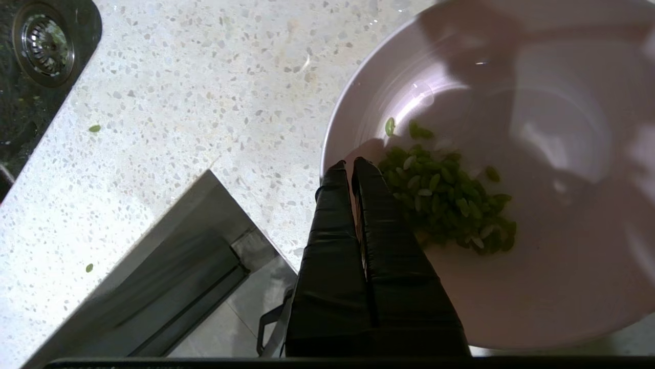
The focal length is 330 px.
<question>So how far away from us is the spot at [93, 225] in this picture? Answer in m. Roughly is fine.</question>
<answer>It's roughly 0.23 meters from the lens.</answer>
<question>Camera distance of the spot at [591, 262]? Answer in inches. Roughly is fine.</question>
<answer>The camera is 5 inches from the spot at [591, 262].</answer>
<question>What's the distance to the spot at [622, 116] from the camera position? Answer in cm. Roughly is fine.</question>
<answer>It's 12 centimeters away.</answer>
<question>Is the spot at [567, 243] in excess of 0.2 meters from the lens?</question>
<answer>no</answer>
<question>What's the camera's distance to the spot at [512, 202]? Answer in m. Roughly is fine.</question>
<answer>That's 0.15 meters.</answer>
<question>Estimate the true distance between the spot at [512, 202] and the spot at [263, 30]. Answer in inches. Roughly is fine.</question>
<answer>They're about 6 inches apart.</answer>
